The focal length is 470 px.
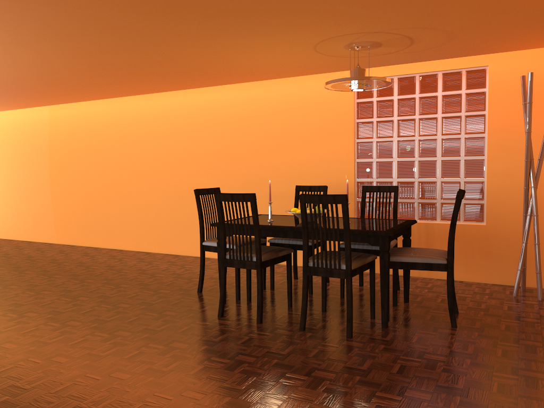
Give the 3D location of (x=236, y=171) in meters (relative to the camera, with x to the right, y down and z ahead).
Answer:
(-0.37, -0.33, 4.82)

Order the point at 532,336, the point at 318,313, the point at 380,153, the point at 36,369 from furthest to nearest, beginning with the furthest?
1. the point at 380,153
2. the point at 318,313
3. the point at 532,336
4. the point at 36,369

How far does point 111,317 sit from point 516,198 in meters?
3.08

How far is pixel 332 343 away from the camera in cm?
254

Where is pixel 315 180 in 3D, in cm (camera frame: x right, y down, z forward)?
(41, -22, 441)

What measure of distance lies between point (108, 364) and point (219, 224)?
41.4 inches

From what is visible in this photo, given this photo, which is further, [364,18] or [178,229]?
[178,229]

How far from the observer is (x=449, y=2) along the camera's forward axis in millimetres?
2226

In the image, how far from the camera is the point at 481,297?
3384mm

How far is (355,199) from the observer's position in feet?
14.0

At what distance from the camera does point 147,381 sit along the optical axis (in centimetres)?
212

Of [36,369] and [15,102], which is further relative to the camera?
[15,102]

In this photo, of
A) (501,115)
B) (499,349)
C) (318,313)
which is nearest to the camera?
(499,349)

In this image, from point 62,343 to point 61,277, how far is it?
1.81m

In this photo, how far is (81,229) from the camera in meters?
5.98

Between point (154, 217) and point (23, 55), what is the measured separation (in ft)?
8.43

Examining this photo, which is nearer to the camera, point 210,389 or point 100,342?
point 210,389

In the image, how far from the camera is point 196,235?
16.8ft

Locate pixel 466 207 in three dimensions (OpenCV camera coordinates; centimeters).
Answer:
(158, 3, 383)

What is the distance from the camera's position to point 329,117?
4302mm

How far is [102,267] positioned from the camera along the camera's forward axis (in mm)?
4645

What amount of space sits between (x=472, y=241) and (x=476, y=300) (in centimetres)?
66

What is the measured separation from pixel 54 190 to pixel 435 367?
17.8ft
